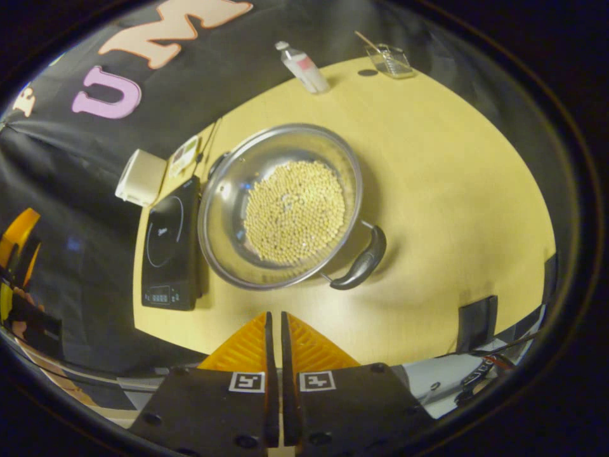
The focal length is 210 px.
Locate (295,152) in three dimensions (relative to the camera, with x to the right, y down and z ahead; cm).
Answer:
(-1.1, -15.1, 34.1)

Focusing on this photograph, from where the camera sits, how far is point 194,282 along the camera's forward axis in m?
0.35

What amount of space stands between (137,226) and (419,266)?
1.08 meters

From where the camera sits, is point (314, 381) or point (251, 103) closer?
point (314, 381)

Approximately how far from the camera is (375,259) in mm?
176

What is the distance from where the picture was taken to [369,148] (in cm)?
31.1

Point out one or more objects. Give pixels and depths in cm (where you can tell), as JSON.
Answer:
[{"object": "steel pot", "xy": [281, 203], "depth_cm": 35.3}, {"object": "yellow table", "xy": [449, 190]}, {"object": "black induction cooktop", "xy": [170, 244], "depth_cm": 40.3}]

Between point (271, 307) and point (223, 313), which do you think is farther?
point (223, 313)

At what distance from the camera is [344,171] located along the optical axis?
0.897ft

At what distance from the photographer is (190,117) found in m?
0.55

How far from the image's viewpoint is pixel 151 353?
582 millimetres

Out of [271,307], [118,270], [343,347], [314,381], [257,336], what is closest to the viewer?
[314,381]

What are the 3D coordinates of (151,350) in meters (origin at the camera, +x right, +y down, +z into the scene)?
(-0.682, 0.658, 0.592)

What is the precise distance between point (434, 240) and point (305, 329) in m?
0.21

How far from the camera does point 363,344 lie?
0.739 feet

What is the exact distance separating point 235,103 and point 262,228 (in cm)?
53.7

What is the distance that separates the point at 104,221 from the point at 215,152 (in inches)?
25.79

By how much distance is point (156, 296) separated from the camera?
0.38 metres
